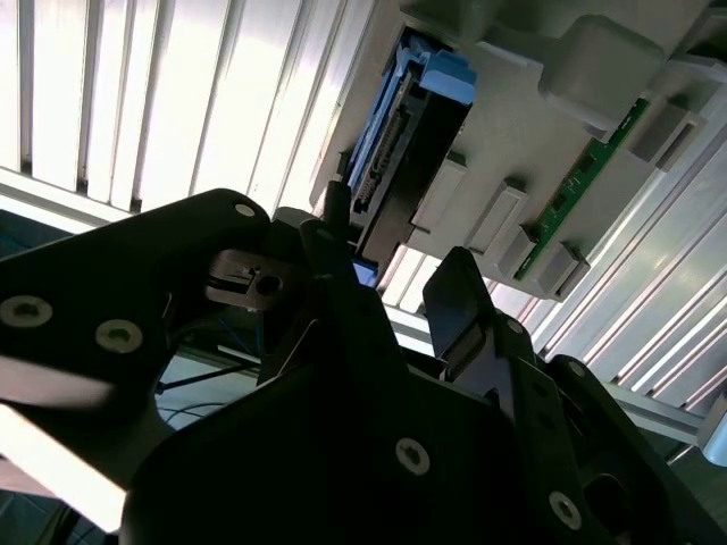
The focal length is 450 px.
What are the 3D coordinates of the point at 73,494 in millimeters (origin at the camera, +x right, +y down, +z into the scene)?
(-41, 32, 63)

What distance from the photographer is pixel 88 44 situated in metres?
0.278

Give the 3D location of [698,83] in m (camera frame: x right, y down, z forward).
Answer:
(0.201, -0.112, 0.266)

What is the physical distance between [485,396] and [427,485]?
46mm

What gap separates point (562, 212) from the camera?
29.3 centimetres

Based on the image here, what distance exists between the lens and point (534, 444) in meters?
0.077

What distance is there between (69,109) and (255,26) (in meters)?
0.141

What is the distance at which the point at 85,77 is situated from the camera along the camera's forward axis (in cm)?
28.9

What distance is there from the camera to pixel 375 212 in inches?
6.42

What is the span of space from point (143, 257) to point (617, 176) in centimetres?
31.0

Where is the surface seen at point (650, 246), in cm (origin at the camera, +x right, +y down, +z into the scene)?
(21.6, -1.7, 33.4)

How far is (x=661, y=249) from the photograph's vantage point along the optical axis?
1.097 ft

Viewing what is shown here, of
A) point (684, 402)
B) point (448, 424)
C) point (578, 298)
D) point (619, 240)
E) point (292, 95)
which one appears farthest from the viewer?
point (684, 402)

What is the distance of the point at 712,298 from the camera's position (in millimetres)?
355

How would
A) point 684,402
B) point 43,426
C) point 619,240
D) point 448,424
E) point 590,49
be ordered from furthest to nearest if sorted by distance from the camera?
point 684,402 → point 619,240 → point 590,49 → point 448,424 → point 43,426

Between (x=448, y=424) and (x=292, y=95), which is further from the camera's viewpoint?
(x=292, y=95)

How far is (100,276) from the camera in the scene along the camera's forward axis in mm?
74

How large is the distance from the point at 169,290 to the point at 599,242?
12.82 inches

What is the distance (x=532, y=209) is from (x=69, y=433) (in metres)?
0.306

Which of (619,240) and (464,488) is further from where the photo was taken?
(619,240)

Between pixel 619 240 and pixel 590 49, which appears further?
pixel 619 240

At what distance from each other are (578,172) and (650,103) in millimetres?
56

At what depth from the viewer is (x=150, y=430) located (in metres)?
0.067
